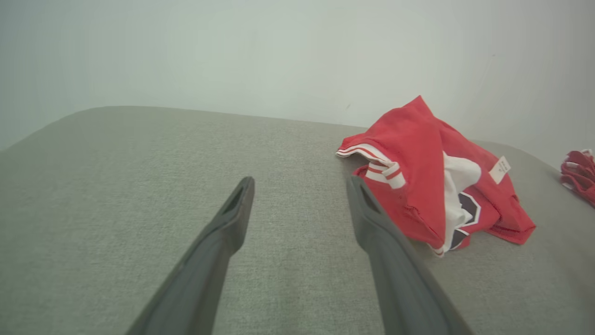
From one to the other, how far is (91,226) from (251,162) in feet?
0.552

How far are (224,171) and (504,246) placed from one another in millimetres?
329

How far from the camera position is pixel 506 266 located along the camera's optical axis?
0.727ft

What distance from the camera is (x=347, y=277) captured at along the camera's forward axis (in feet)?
0.618

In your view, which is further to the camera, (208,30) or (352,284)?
(208,30)

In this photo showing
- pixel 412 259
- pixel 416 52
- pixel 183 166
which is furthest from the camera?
pixel 416 52

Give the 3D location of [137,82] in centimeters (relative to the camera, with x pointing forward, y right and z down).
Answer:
(53.4, -39.1, -23.3)

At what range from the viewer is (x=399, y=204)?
19.6cm

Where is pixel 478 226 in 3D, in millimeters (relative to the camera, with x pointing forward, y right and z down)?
(216, 179, 48)

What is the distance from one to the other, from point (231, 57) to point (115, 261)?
0.507 meters

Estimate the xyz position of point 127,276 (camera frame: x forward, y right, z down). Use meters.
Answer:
(0.162, -0.127, 0.074)

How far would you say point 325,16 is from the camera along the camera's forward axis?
1.664ft

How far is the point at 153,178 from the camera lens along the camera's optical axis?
24.1 cm

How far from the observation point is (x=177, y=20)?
480 millimetres

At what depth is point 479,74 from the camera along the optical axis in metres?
0.615

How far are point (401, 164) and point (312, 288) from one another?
5.34 inches

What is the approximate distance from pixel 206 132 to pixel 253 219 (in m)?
0.195

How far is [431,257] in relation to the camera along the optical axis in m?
0.216

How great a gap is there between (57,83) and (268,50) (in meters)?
0.520

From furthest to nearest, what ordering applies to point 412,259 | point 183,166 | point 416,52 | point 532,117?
point 532,117 → point 416,52 → point 183,166 → point 412,259

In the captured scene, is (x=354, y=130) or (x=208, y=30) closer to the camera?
(x=354, y=130)

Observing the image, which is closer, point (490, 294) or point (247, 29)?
point (490, 294)

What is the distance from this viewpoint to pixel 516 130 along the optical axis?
2.395 ft
